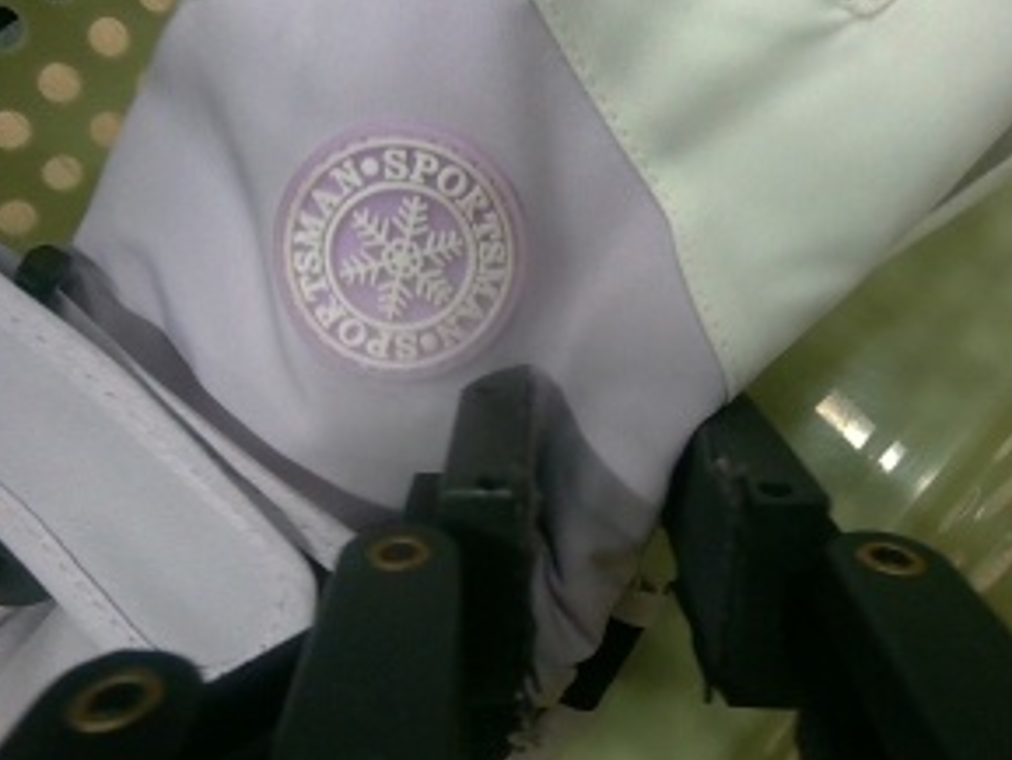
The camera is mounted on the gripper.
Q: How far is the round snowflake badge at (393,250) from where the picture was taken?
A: approx. 8.6 cm
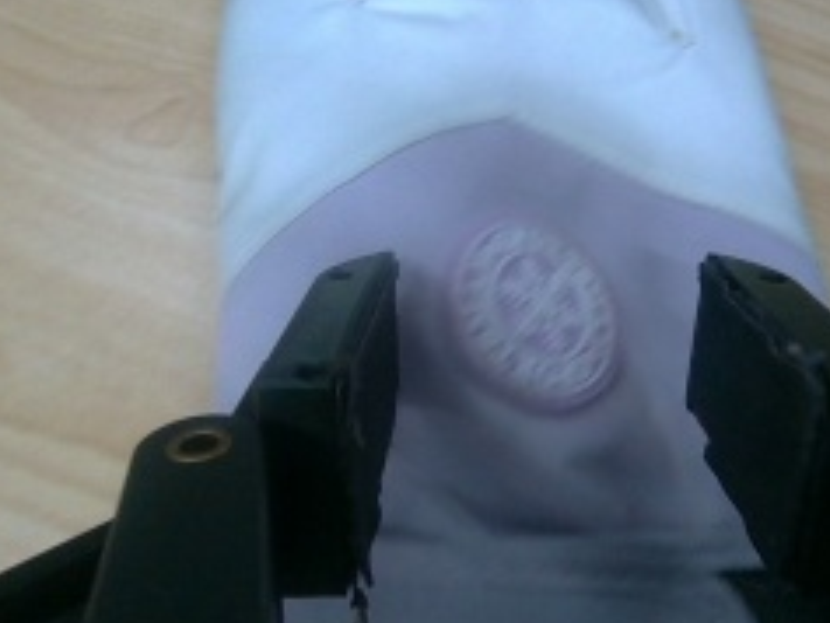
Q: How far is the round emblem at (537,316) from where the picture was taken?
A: approx. 9.8 cm
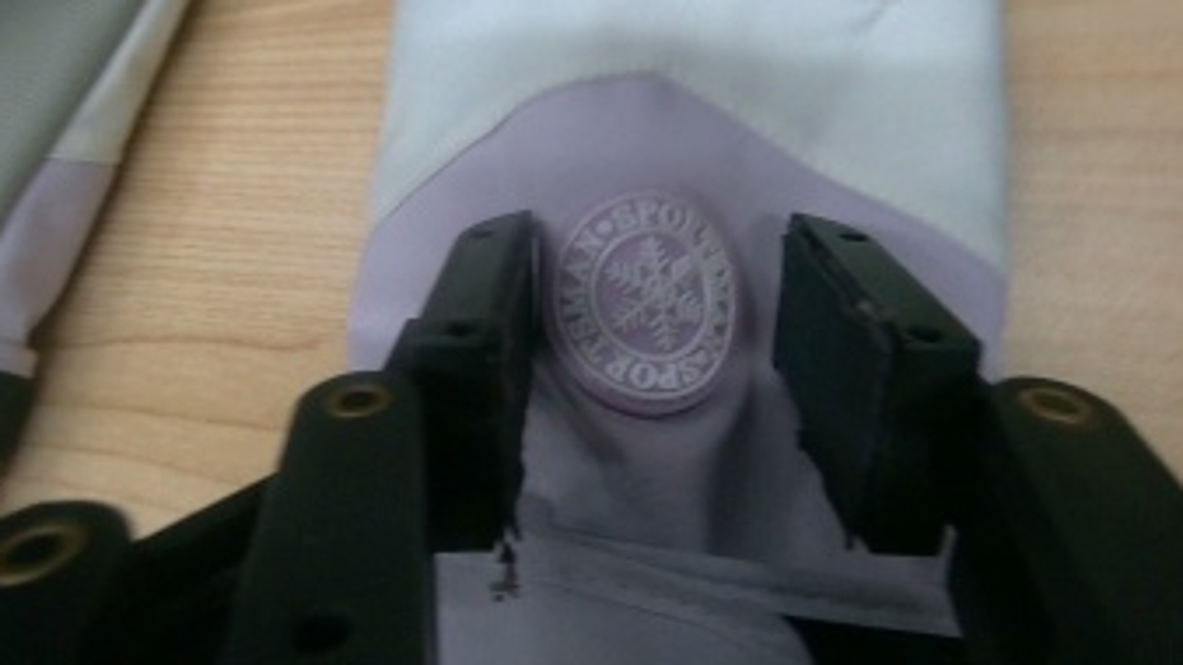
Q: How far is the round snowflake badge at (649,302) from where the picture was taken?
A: approx. 9.5 cm
